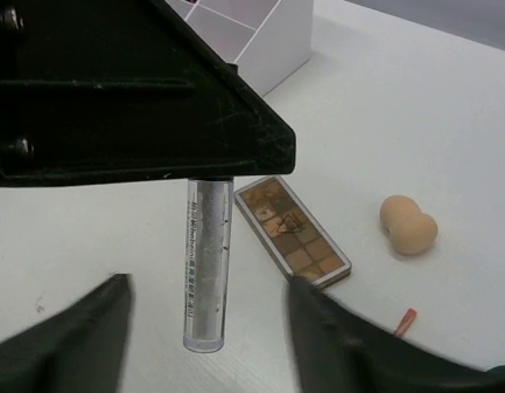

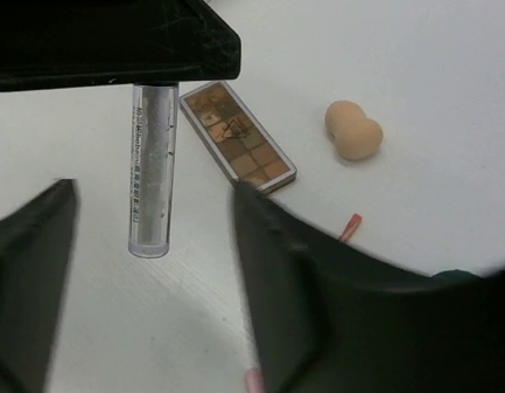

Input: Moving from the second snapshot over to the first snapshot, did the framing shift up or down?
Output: up
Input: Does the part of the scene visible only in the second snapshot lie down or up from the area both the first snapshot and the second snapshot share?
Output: down
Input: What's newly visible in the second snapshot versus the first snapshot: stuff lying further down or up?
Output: down
